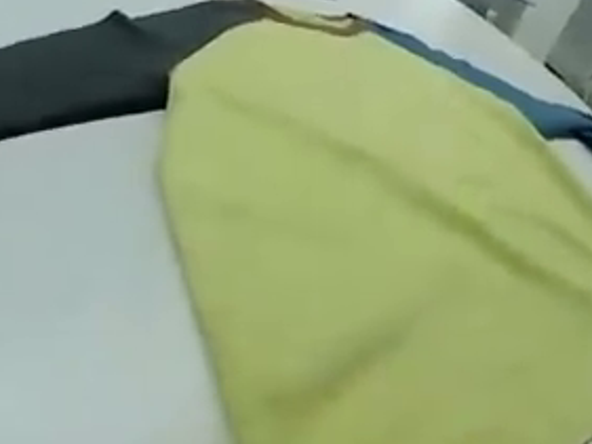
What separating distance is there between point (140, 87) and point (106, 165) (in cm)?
7.2

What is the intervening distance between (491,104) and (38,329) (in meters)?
0.393

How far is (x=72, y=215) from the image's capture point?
174 mm

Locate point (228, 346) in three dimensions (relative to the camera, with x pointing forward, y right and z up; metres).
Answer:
(0.152, -0.024, -0.044)

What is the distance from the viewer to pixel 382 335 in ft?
0.559

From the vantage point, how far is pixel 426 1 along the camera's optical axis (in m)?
0.723

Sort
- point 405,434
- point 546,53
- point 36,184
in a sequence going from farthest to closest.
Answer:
1. point 546,53
2. point 36,184
3. point 405,434

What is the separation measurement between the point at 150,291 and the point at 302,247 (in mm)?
68

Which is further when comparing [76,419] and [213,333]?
[213,333]

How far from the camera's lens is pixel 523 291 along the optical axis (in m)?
0.219

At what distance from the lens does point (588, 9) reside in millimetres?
3815

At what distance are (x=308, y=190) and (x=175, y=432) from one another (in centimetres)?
13.2

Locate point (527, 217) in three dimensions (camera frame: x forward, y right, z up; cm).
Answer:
(26.9, 15.4, 0.9)

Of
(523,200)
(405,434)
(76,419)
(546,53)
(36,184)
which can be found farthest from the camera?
(546,53)

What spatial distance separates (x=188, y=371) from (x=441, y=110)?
284mm

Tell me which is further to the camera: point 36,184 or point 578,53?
point 578,53

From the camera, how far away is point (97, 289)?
153 millimetres

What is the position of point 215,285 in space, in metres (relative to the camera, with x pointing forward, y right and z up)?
(0.169, -0.031, -0.024)

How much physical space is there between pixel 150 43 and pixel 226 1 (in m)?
0.132

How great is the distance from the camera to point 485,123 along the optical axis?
1.147 ft

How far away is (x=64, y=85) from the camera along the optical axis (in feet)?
0.777

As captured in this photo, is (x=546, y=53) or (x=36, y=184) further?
(x=546, y=53)

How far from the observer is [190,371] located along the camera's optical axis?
0.465 feet
